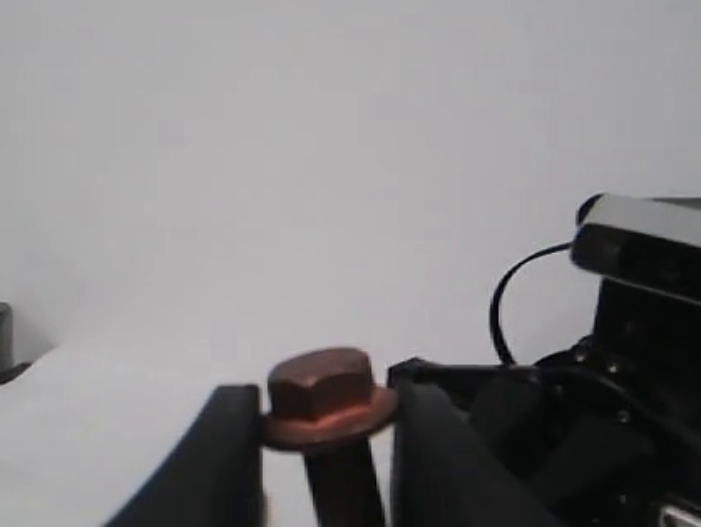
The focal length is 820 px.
(1) quick check: the spot at 163,360 or the spot at 549,184 closer to cam?
[A] the spot at 163,360 [B] the spot at 549,184
Solution: [B] the spot at 549,184
(2) camera to the spot at 71,131 distance pls
[A] 43.1 cm [B] 88.1 cm
Solution: [B] 88.1 cm
(3) The spot at 258,2 vs the spot at 623,280: how much deeper into the scene is the first?
[A] 34.9 cm [B] 49.5 cm [C] 70.1 cm
Solution: [B] 49.5 cm
(4) how far away is the spot at 131,375 from the spot at 163,360
[A] 3.7 cm [B] 6.7 cm
Solution: [A] 3.7 cm
(5) Let me know the depth of the spot at 414,148.
[A] 80.0 cm [B] 137.1 cm [C] 234.9 cm [D] 402.6 cm
Solution: [A] 80.0 cm
(6) Distance of the spot at 131,375 from the lens?
[A] 156.7 cm [B] 271.7 cm [C] 90.4 cm [D] 470.9 cm
Solution: [C] 90.4 cm
(7) I'm wondering how far the spot at 549,184 is from the spot at 414,148.
[A] 28.7 cm [B] 13.2 cm
Solution: [B] 13.2 cm
